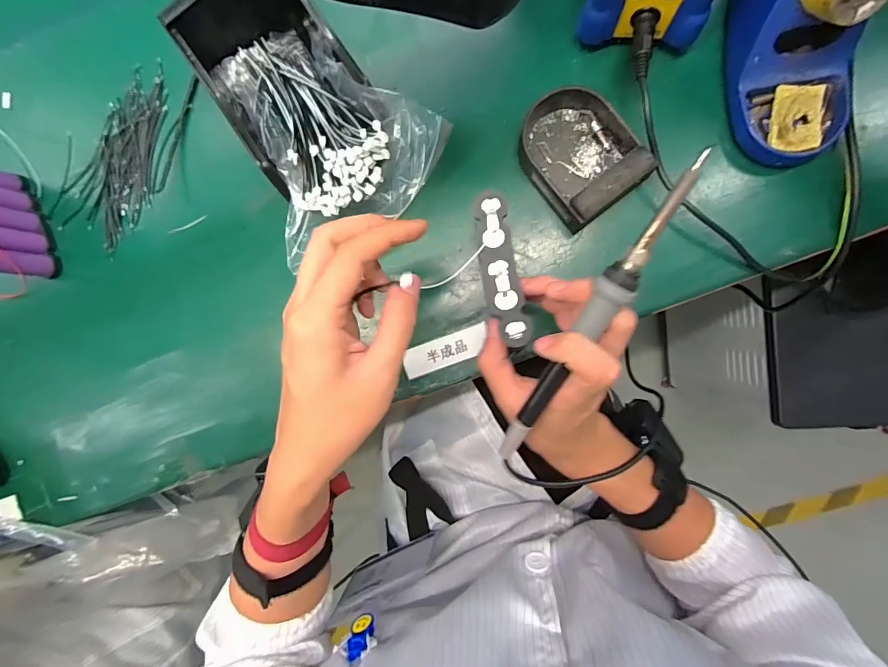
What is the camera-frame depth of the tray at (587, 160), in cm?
33.9
